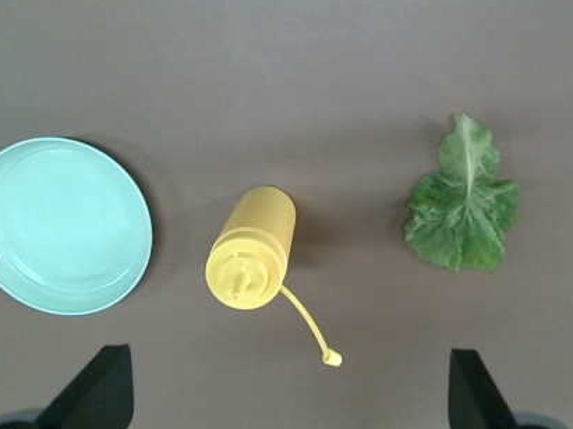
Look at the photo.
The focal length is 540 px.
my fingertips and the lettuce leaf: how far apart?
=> 425 millimetres
